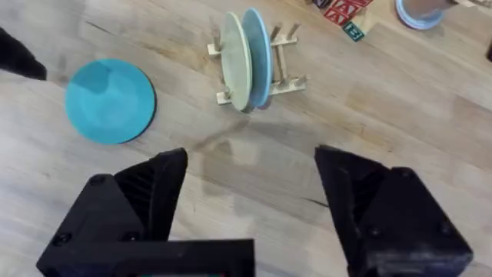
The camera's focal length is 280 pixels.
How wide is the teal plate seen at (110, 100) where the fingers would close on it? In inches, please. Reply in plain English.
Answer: Around 4.6 inches, I'd say.
